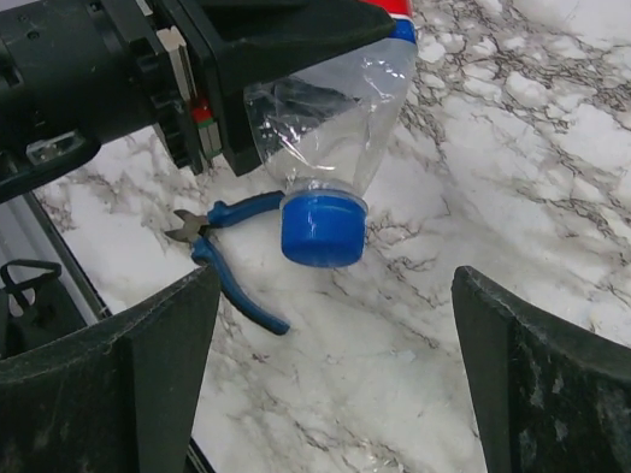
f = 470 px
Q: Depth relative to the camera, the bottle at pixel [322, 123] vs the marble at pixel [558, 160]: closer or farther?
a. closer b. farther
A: a.
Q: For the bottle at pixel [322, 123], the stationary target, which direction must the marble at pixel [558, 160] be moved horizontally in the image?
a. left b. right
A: a.
